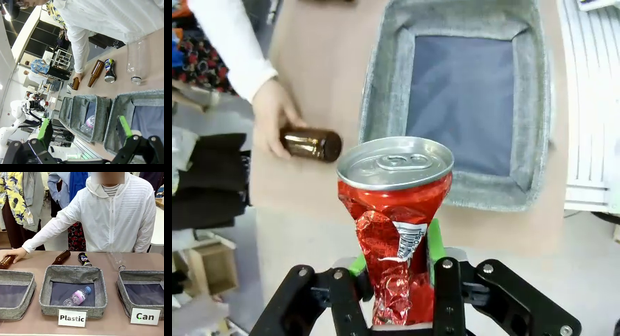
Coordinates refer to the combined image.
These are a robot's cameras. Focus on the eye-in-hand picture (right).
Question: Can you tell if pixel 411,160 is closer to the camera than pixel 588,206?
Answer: Yes

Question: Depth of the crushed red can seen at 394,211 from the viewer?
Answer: 106 millimeters

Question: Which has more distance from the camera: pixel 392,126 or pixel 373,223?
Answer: Pixel 392,126

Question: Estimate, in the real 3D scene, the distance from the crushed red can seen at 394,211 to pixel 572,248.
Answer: 1310 millimeters

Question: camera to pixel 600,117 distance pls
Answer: 391 millimeters

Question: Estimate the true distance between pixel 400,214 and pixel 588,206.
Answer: 486 millimeters

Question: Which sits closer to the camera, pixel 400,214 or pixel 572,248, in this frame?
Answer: Pixel 400,214

